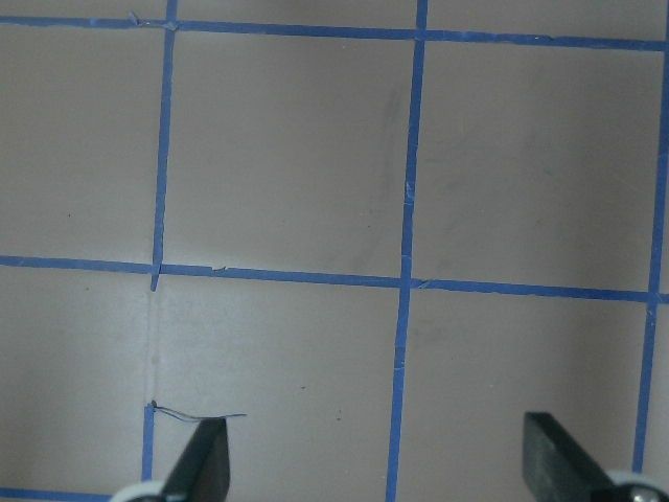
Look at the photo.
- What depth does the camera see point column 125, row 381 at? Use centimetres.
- 48.8 cm
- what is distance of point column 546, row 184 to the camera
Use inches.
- 18.4 in
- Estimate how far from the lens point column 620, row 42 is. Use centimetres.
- 46.1 cm
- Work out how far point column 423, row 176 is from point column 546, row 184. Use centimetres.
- 11.7 cm
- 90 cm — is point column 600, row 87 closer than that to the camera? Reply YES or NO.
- YES
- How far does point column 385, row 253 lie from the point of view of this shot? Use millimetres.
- 475 mm
